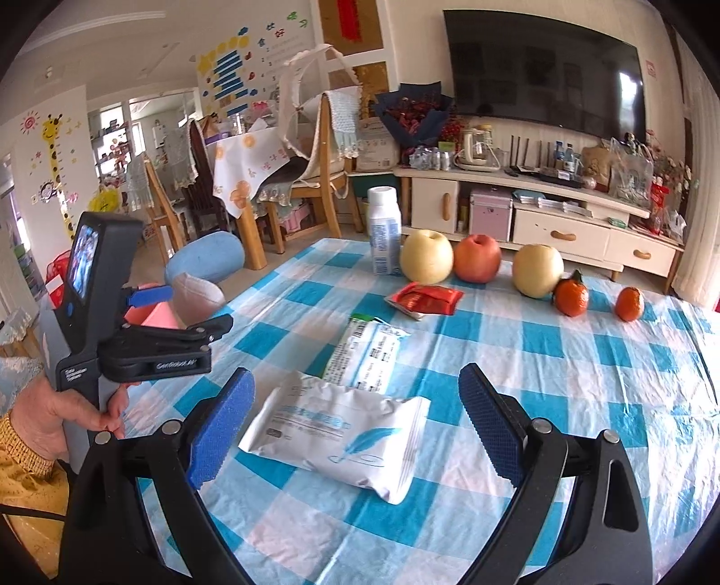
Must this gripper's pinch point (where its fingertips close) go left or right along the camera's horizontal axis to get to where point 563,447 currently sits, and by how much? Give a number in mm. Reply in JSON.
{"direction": "right", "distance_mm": 60}

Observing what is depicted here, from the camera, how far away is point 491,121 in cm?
119.3

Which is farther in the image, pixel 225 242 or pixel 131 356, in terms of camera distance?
pixel 225 242

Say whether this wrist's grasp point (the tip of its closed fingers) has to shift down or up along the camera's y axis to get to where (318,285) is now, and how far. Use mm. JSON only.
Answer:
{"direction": "up", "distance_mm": 49}

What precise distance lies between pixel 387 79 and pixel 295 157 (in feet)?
2.484

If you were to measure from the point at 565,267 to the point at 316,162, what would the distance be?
1.431 metres

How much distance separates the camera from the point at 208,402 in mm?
84

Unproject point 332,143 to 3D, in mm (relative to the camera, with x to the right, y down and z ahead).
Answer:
(-118, -756, 1242)

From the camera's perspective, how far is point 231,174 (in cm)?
122.0

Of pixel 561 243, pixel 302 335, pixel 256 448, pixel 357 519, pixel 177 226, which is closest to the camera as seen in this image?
pixel 357 519

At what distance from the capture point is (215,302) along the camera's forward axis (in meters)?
0.430

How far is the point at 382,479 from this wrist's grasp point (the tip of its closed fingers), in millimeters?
104

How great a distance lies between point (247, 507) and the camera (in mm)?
160

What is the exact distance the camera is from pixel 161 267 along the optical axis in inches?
74.67

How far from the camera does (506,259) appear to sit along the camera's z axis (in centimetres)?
128.8

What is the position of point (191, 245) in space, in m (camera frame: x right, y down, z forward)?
(-0.457, -0.135, 0.663)

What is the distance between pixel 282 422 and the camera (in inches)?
8.29

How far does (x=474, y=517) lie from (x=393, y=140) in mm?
1637

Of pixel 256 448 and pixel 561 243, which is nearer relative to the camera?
pixel 256 448

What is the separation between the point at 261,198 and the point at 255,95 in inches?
45.59

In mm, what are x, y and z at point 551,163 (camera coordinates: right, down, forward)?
(1123, -749, 1160)

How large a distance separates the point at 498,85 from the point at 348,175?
1.055 m

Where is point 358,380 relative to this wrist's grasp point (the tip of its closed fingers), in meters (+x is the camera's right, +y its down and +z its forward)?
(0.002, 0.044, 0.119)

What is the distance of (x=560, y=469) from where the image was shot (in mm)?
47

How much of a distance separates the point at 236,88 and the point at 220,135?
1.180 metres

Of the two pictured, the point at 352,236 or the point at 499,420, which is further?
the point at 352,236

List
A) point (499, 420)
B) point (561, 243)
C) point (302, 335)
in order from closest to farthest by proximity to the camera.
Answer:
point (499, 420) → point (302, 335) → point (561, 243)
